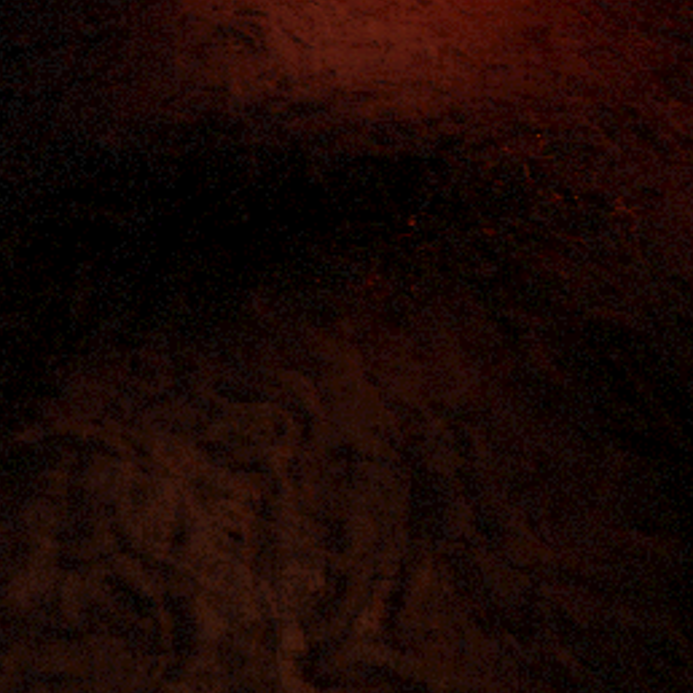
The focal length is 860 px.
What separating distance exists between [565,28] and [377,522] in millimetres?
4433

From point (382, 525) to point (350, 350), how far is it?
2.28 feet

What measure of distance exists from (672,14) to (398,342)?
15.0 ft

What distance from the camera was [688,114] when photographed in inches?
189

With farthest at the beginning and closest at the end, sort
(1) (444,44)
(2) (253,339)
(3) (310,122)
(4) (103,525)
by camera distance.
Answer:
1. (1) (444,44)
2. (3) (310,122)
3. (2) (253,339)
4. (4) (103,525)

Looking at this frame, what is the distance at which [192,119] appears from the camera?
4.14m

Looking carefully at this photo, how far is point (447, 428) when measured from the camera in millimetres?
2759

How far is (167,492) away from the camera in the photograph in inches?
95.7

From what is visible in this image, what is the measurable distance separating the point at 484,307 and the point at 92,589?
1706mm

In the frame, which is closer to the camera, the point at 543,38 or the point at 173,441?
the point at 173,441

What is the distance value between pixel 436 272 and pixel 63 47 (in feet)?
9.11

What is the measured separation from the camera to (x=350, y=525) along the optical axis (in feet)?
8.06

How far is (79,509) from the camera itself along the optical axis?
7.78ft

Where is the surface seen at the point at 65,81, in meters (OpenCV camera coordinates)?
(-1.51, -1.42, 4.31)

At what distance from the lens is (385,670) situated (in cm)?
217

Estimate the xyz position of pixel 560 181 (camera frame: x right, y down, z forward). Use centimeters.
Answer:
(98, -79, 407)

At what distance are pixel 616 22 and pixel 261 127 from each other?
318cm

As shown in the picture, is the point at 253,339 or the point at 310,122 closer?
the point at 253,339

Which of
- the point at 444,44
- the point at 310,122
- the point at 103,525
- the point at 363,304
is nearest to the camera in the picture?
the point at 103,525

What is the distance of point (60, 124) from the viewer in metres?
3.94

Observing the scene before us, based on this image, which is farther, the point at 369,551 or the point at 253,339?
the point at 253,339

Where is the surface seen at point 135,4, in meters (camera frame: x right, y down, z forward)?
(-1.40, -2.28, 5.29)

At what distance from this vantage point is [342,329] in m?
3.04
